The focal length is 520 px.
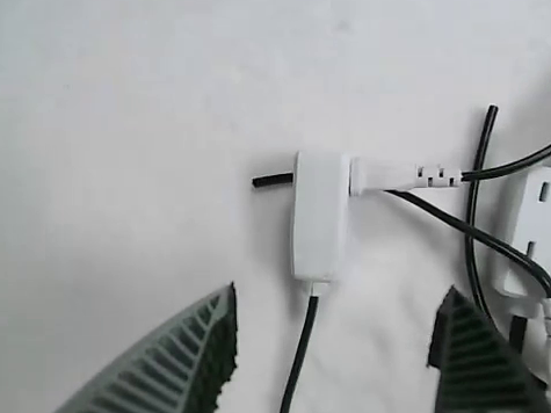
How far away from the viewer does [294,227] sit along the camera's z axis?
0.192 m

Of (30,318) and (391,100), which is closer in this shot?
(391,100)

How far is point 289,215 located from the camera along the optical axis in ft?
0.711

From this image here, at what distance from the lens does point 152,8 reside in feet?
0.743

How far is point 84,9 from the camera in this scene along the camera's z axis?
23.1cm

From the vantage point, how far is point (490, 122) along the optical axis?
0.664 ft

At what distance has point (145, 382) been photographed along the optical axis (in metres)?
0.093

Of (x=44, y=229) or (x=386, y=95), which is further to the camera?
(x=44, y=229)

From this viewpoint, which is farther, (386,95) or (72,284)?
(72,284)

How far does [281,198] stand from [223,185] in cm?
2.6

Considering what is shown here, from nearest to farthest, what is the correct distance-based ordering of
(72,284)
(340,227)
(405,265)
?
(340,227) < (405,265) < (72,284)

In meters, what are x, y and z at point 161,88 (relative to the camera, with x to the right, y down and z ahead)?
(-0.049, -0.051, 0.226)

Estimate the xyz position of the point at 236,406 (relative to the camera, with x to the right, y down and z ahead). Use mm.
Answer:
(-17, 84, 220)

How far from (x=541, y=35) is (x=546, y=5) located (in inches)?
0.46

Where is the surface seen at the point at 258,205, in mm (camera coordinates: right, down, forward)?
(-7, 0, 219)

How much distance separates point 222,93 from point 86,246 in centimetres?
9.0

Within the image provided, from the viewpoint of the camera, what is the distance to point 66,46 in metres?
0.232

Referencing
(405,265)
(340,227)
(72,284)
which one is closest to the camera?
(340,227)

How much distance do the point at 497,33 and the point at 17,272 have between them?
22.6 centimetres

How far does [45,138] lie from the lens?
234 millimetres

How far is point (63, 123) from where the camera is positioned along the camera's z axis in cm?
23.2

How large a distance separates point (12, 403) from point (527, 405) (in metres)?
0.223

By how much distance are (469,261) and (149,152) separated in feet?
0.456
